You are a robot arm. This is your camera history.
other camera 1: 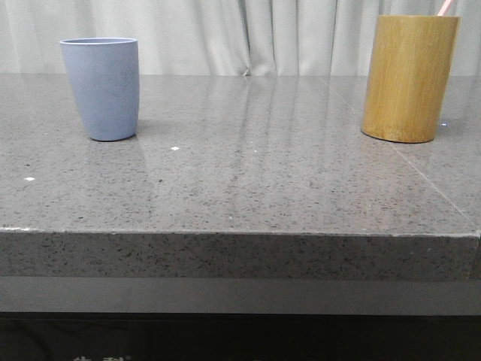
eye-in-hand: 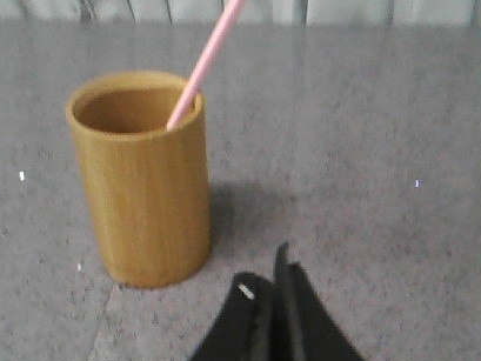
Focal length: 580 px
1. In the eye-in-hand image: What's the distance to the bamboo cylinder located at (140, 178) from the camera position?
13.4 in
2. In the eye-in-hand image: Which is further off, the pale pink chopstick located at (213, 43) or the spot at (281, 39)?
The spot at (281, 39)
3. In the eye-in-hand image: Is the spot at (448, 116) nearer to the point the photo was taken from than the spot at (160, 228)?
Nope
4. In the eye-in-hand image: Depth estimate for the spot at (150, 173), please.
13.4 in
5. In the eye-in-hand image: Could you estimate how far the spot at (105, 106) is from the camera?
15.0 in
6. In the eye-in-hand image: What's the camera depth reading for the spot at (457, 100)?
23.2 in
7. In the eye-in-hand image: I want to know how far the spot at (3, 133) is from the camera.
22.1 in
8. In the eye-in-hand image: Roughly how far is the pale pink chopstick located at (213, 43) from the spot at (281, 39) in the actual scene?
15.4 in
